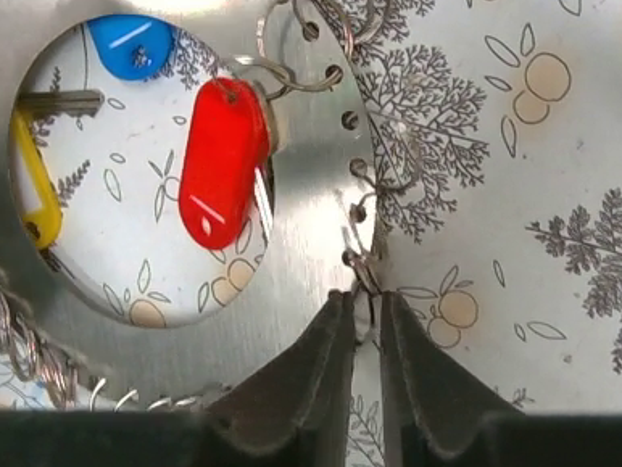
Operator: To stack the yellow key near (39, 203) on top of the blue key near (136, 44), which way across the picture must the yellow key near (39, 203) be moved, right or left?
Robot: right
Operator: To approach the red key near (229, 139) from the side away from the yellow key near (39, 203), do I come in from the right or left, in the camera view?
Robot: right
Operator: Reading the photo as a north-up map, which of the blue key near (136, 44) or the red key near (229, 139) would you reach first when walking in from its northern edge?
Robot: the blue key
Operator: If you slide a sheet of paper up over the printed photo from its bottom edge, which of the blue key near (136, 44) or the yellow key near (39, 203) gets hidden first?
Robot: the yellow key
